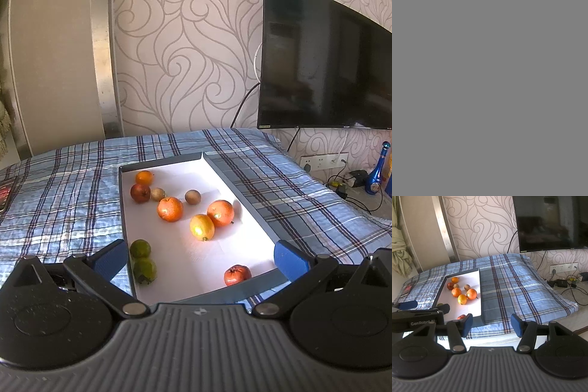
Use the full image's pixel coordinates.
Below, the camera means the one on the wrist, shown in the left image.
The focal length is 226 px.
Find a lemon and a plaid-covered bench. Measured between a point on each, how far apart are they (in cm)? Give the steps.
Lemon: at (202, 227), depth ≈ 29.6 cm
Plaid-covered bench: at (50, 196), depth ≈ 41.2 cm
Gap in the image plane ≈ 33.1 cm
Depth gap = 41.2 − 29.6 = 11.6 cm
Straight-line distance = √(gap in the image plane² + depth gap²) = √(33.1² + 11.6²) = 35.1 cm
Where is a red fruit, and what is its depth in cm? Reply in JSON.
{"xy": [238, 275], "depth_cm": 22.6}
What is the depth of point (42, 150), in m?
0.627
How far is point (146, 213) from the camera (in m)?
0.363
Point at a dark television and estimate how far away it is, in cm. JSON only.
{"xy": [330, 63], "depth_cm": 66.0}
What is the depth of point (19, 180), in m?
0.470
